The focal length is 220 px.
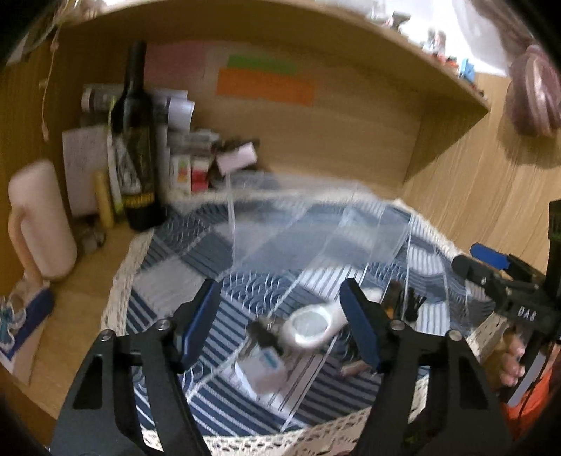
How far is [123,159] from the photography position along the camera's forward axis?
22.2 centimetres

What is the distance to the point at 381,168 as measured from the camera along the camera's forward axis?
51.5cm

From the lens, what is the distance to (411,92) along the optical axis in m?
0.397

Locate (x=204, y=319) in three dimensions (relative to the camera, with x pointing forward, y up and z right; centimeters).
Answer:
(8.4, -4.0, -3.3)

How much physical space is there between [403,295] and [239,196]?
31.1 centimetres

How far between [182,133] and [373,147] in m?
0.434

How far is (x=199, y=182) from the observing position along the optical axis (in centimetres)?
35.3

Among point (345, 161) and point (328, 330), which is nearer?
point (328, 330)

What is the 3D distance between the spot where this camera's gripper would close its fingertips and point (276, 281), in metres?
0.128

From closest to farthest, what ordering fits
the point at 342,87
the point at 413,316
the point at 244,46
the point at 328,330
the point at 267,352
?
the point at 267,352 < the point at 328,330 < the point at 413,316 < the point at 244,46 < the point at 342,87

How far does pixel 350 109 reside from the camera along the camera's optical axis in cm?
41.9

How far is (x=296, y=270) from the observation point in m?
0.274

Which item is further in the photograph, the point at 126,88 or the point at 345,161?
the point at 345,161

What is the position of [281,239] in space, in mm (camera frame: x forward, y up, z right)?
(236, -13, 1)

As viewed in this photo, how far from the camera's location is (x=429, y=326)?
0.212m

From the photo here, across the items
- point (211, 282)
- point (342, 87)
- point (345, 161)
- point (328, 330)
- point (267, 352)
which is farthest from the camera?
point (345, 161)

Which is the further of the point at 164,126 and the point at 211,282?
the point at 164,126

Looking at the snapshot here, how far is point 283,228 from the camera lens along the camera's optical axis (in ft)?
0.746

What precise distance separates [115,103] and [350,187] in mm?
427

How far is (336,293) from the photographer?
0.253 m

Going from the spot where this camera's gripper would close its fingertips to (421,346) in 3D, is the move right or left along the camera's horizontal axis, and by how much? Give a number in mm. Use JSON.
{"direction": "right", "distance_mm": 53}

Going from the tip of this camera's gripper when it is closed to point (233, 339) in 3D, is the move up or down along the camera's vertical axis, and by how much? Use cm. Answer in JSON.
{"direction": "down", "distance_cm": 7.1}

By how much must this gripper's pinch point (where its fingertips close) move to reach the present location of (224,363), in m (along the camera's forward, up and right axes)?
(0.027, -0.085, -0.049)

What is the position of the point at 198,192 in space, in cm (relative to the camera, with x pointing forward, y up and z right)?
(36.0, 6.2, -14.5)

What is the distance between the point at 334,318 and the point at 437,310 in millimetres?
186

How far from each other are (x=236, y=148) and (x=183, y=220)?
0.160 m

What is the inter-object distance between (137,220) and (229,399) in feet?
0.909
